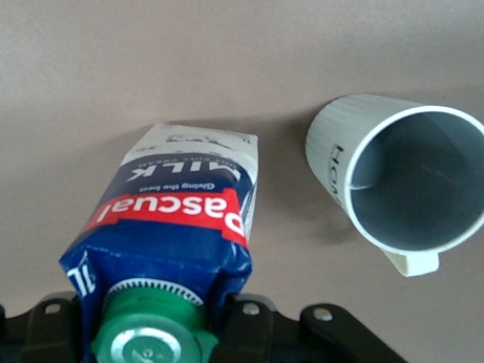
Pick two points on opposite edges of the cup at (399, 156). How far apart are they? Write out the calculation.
True size ~ 11.3 cm
Edges: (340, 98), (475, 232)
Size in the image = sqrt((475 - 340)**2 + (232 - 98)**2) = 190 px
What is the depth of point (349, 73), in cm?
29.5
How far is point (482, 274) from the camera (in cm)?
32.3
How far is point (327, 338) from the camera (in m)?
0.103
